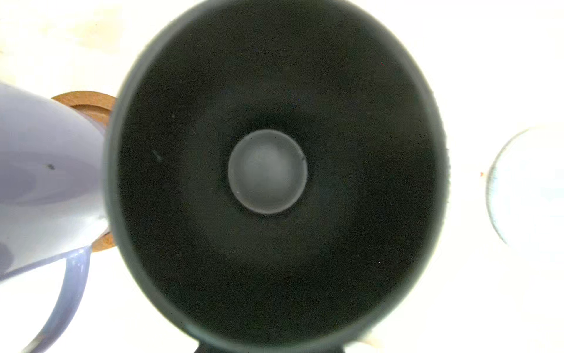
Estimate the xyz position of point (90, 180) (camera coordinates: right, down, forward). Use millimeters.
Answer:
(-88, 5, 97)

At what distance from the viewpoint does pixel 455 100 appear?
6.63 inches

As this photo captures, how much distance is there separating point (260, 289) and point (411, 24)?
0.728 feet

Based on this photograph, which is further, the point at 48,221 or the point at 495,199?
the point at 495,199

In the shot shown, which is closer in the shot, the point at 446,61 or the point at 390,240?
the point at 390,240

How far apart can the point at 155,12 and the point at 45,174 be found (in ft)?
0.471

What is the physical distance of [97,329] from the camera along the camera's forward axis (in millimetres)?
152

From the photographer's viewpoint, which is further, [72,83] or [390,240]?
[72,83]

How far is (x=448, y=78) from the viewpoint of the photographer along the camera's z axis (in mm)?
169

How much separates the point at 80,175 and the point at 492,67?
305mm

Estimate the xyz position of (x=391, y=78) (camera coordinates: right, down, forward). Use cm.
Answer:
(3.5, -2.5, 5.7)

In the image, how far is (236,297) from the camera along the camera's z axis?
65mm

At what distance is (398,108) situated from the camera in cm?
6.1

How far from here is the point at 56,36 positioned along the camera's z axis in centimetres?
15.2

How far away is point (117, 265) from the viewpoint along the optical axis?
153 millimetres

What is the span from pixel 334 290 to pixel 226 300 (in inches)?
1.37

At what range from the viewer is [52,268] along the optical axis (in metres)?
0.150
